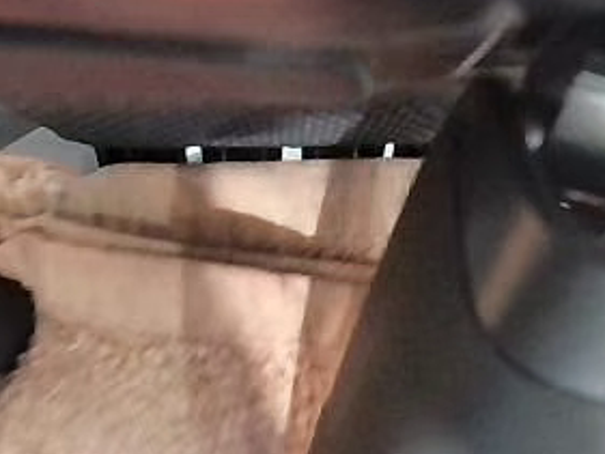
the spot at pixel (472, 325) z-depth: 6.5 cm.
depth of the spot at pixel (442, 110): 7.8 cm.
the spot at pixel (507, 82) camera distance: 6.6 cm.
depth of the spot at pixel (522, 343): 6.3 cm.
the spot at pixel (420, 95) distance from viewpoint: 7.3 cm.
